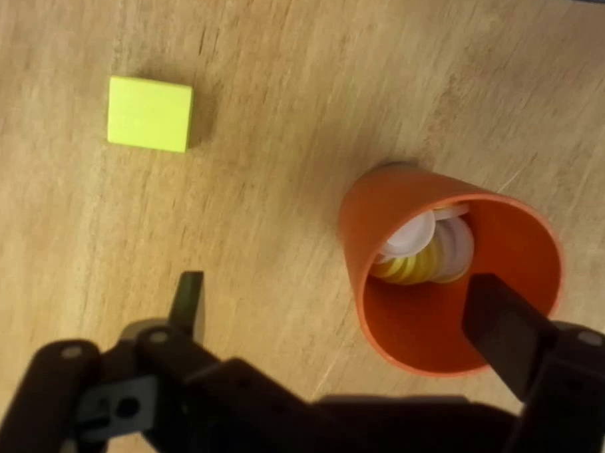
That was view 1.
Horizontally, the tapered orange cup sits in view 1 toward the right.
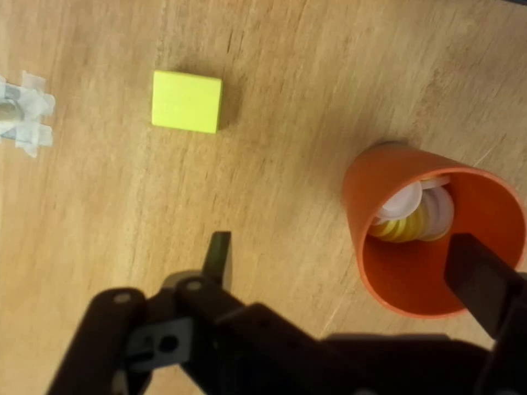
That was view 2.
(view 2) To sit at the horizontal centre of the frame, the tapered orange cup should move left.
